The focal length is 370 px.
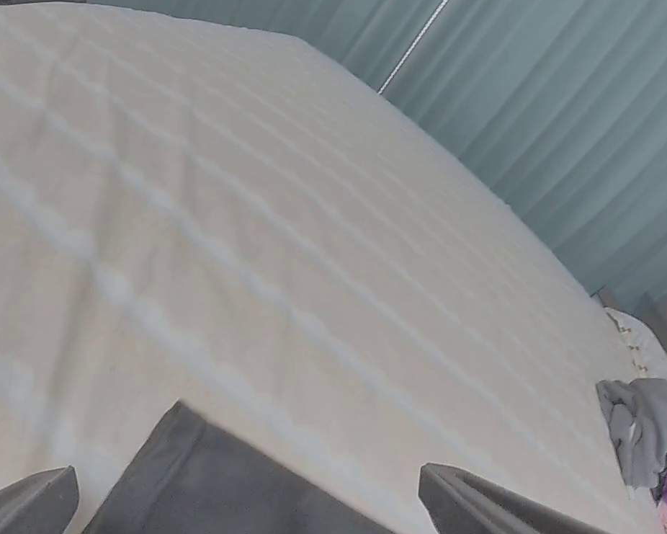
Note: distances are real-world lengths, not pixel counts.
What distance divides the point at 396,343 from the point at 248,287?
0.437 feet

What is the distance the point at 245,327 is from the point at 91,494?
0.413 ft

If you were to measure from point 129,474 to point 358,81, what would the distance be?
3.969ft

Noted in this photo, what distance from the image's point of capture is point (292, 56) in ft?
2.78

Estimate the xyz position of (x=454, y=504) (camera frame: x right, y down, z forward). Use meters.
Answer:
(0.032, 0.056, 0.081)

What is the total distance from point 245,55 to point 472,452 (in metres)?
0.70

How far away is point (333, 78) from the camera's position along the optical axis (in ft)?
3.05

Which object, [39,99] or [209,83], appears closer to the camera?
[39,99]

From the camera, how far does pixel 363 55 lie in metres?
1.41

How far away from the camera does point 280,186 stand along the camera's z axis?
0.35 m

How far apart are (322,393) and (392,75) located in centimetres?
148.2

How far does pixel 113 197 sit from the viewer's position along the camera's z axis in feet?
0.70

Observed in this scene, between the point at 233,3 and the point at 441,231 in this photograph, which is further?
the point at 233,3

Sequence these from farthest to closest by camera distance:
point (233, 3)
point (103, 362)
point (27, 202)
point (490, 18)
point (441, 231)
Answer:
point (233, 3) → point (490, 18) → point (441, 231) → point (27, 202) → point (103, 362)

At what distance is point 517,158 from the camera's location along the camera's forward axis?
56.96 inches

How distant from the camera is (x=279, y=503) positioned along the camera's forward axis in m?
0.15

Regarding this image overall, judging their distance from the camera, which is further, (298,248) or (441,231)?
(441,231)

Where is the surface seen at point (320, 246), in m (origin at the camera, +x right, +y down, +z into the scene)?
(-0.011, -0.018, 0.326)

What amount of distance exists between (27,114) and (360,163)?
42.0 cm

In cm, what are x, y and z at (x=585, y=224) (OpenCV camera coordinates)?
(107.8, -18.8, 148.9)

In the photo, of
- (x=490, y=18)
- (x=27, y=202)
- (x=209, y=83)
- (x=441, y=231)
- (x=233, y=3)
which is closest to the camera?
(x=27, y=202)

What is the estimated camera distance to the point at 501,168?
148.0 cm

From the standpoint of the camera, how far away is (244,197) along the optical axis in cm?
30.5
